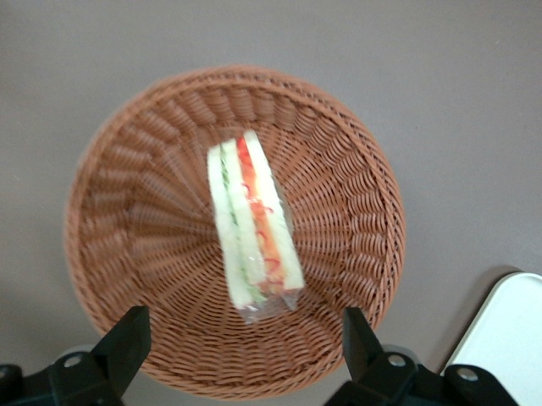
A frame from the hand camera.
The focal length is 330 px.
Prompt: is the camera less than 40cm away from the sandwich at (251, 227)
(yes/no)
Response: Yes

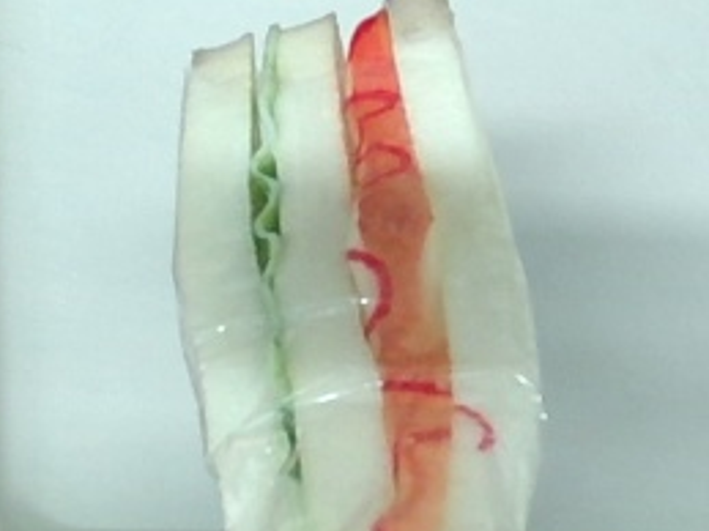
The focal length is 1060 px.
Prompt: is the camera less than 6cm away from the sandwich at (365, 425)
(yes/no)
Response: No

